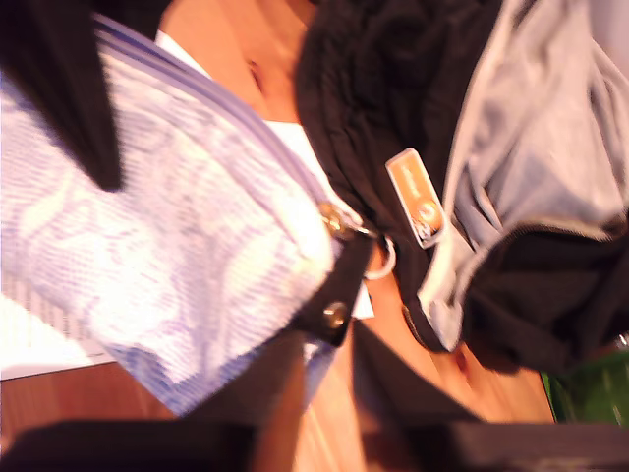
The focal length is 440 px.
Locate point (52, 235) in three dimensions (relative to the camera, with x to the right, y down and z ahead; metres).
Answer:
(-0.089, -0.001, 0.149)

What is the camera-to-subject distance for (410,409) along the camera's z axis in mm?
82

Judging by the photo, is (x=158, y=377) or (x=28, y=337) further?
(x=28, y=337)

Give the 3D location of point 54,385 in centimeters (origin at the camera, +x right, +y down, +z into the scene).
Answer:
(-16.8, 9.3, 28.2)

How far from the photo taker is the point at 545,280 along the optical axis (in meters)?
0.400

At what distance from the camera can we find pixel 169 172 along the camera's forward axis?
13.3cm

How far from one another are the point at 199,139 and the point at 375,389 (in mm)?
83

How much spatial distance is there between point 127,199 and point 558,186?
14.86 inches

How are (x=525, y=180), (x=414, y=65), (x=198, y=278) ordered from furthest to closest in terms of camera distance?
(x=414, y=65)
(x=525, y=180)
(x=198, y=278)

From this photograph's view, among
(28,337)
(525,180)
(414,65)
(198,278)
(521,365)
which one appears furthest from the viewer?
(414,65)

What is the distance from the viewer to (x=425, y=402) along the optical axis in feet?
0.276

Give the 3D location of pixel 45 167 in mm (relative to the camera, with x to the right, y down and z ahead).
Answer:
(-90, -23, 146)

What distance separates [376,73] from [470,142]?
0.125 meters

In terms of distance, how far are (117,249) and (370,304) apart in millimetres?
289

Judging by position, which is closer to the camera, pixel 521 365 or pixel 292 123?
pixel 521 365

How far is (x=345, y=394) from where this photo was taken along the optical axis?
0.357 meters

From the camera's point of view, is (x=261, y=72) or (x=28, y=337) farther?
(x=261, y=72)

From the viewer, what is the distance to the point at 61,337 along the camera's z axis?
11.62 inches

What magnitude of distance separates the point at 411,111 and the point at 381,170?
0.077 metres

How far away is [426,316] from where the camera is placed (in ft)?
1.345

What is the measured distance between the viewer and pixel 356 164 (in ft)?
1.488

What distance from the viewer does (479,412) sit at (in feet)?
1.313

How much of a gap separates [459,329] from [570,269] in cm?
11.2
